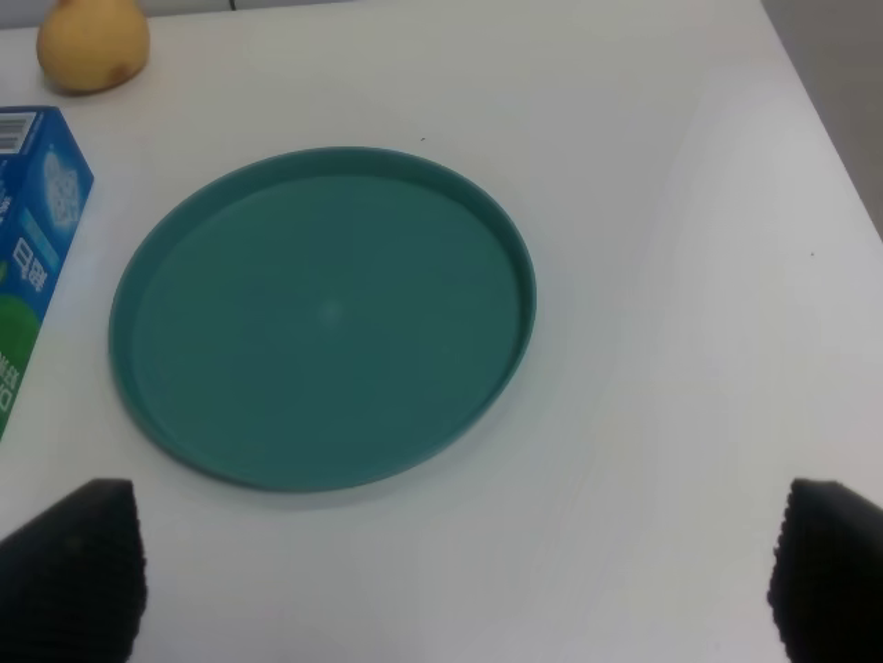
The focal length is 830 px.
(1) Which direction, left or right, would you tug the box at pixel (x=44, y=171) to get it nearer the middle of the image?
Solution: right
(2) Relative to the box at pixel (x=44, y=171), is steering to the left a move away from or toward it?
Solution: toward
